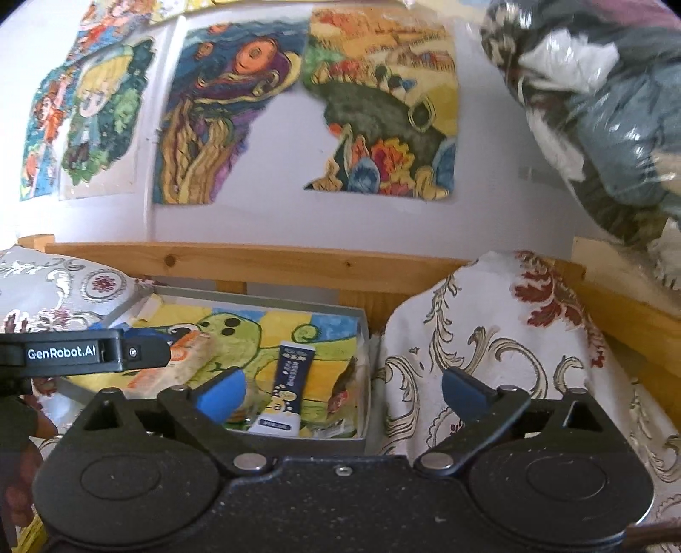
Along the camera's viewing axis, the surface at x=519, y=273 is 0.305 metres out.
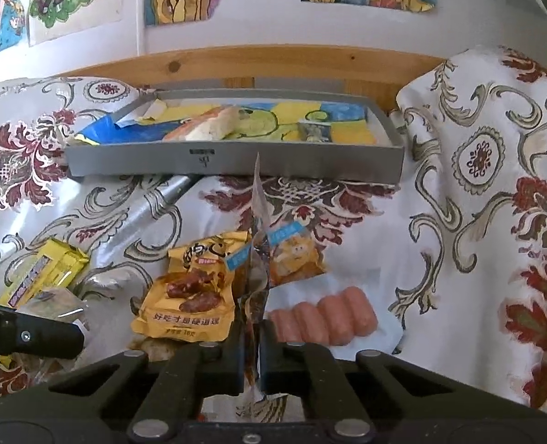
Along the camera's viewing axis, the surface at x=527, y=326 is 0.131 metres out.
